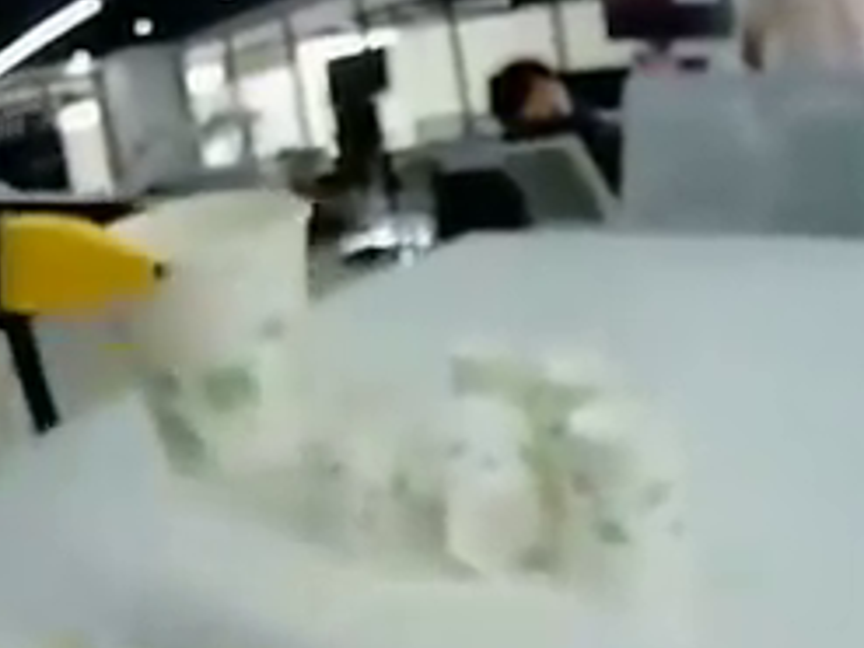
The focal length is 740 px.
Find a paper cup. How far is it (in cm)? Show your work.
Position in the image: (215, 327)
Edge pixels: (134, 347), (296, 324)
Size in the image = sqrt((296 - 134)^2 + (347 - 324)^2) = 164 px
True size: about 5.1 cm
Distance = focal length * true size / size in the image = 740 * 5.1 / 164 = 23.0 cm
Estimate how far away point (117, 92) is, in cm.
529.8
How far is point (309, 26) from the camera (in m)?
5.40
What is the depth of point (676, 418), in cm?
50.5
